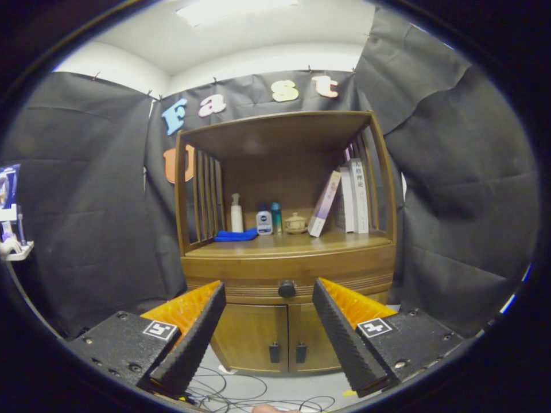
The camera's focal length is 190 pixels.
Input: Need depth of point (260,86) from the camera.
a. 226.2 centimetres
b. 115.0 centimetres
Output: b
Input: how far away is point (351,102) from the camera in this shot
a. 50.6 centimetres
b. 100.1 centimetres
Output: b
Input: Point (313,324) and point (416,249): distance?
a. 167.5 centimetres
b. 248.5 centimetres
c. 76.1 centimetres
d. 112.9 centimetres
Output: c
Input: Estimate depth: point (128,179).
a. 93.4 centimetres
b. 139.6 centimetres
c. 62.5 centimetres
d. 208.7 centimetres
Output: a
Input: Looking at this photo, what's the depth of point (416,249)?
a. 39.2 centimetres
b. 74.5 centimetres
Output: b
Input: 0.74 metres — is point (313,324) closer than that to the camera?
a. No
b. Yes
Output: b
